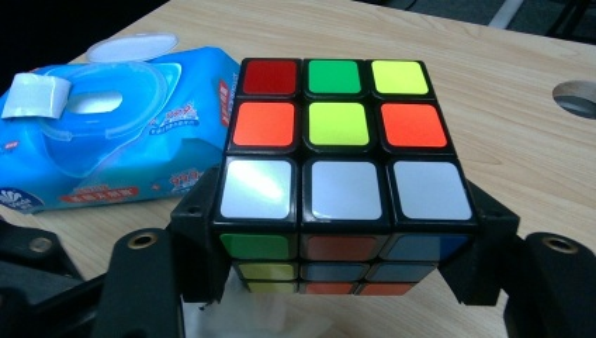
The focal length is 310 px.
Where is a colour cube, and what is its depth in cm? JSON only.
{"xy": [345, 213], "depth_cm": 6.9}
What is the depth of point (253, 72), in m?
0.094
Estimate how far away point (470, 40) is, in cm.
33.0
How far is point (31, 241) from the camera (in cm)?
9.8
